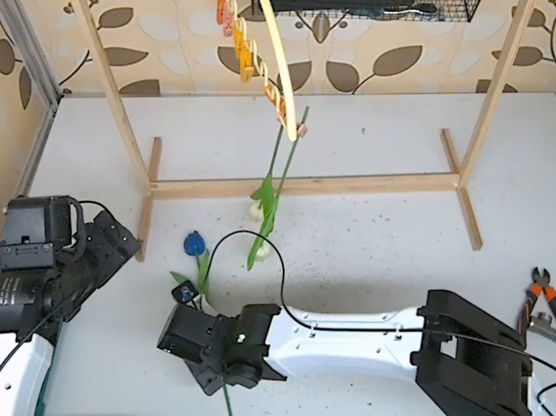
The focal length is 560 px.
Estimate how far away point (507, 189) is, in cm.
107.6
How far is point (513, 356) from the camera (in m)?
0.534
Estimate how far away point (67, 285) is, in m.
0.539
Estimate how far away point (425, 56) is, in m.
1.182
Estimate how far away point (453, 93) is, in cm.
124.5
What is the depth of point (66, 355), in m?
0.896
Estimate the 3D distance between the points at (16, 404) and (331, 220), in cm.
67.0
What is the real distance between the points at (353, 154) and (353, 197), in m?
0.110
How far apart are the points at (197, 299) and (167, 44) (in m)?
0.587
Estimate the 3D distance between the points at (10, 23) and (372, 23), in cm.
71.4
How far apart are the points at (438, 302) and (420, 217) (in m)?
0.524
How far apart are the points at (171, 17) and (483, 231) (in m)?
0.722
